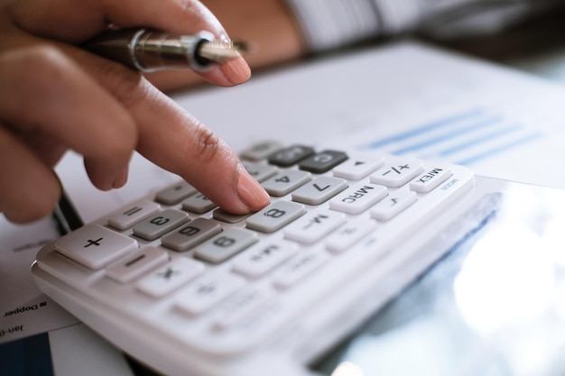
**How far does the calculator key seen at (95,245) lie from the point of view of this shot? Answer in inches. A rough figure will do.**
roughly 10 inches

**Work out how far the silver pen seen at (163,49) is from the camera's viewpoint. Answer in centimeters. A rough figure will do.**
roughly 24 centimeters

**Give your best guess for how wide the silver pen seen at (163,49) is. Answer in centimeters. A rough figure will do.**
roughly 1 centimeter

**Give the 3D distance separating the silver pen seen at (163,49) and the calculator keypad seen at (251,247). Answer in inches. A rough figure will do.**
roughly 2 inches

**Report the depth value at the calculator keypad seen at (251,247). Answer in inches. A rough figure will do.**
roughly 10 inches

